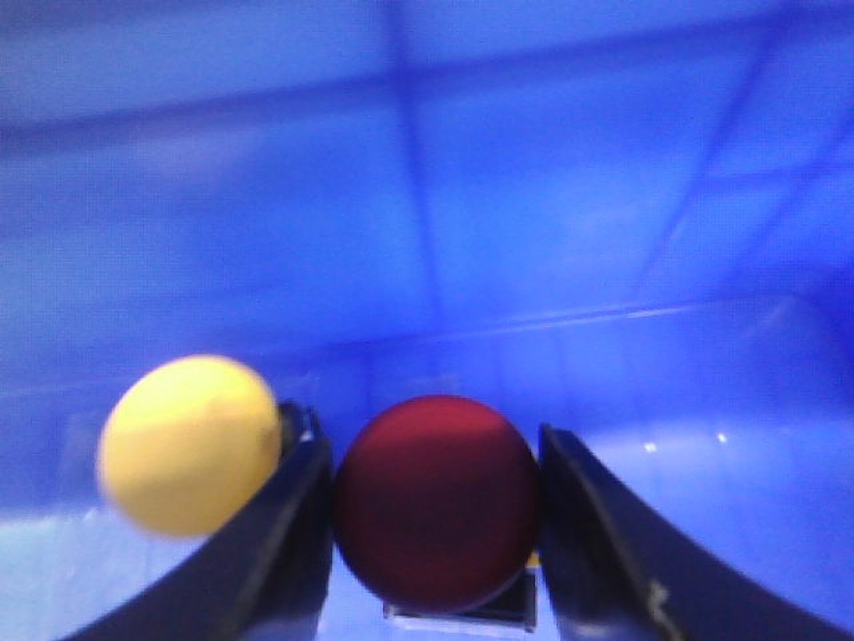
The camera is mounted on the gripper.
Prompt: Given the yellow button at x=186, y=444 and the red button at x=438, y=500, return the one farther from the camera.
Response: yellow button

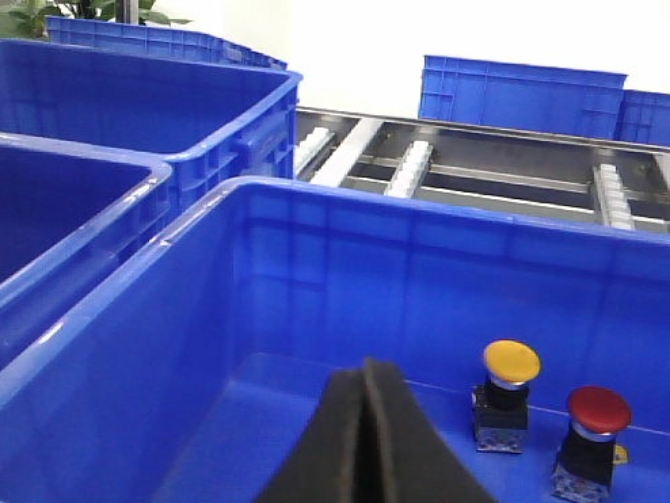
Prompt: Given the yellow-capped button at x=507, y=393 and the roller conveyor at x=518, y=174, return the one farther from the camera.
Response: roller conveyor

